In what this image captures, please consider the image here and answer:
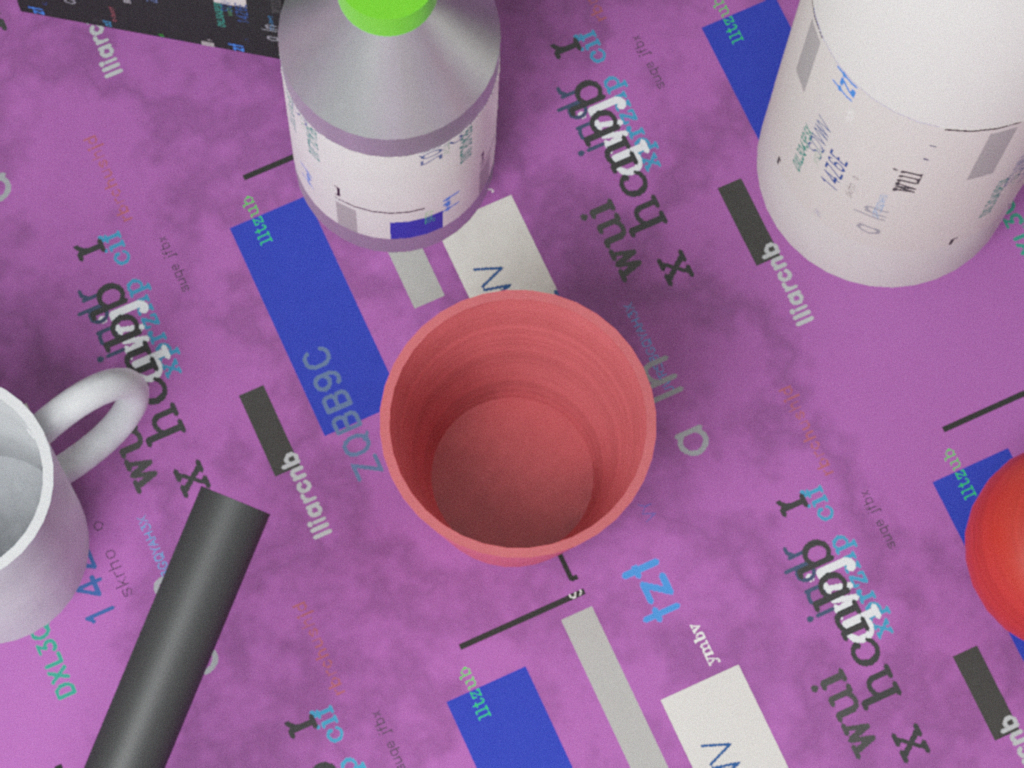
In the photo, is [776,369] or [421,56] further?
[776,369]

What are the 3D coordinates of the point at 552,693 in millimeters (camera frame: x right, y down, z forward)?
(13, 101, 970)

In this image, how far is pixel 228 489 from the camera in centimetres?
98.5

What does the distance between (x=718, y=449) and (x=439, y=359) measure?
10.9 cm

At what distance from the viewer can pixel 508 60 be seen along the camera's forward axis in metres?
1.028

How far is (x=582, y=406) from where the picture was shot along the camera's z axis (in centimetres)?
97.4

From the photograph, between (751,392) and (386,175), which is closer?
(386,175)

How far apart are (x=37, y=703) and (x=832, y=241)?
30.0cm

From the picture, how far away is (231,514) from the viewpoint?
0.856 metres

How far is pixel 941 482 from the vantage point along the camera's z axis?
992mm

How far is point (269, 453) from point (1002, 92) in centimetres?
28.8

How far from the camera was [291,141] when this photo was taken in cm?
98.4

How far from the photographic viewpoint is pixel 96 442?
959 mm

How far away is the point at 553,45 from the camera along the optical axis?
102.9 cm

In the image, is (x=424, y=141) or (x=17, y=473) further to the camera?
(x=17, y=473)

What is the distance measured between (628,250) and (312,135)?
0.136m

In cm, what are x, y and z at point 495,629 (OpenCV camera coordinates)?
(-0.5, 8.0, 97.5)
